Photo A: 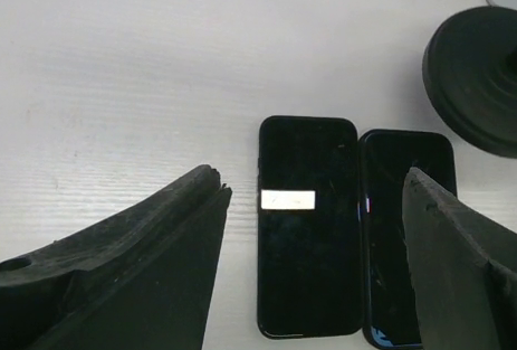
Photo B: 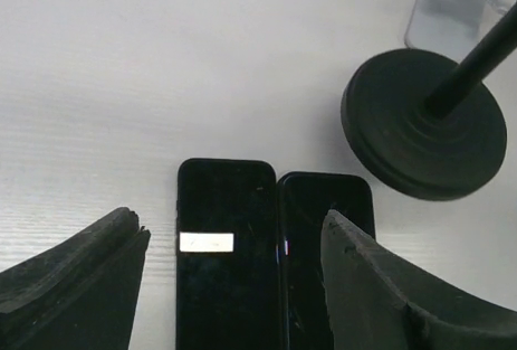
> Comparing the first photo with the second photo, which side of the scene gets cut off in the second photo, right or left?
Left
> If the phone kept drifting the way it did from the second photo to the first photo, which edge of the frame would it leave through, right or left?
Right
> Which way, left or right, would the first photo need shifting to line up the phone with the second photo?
Left
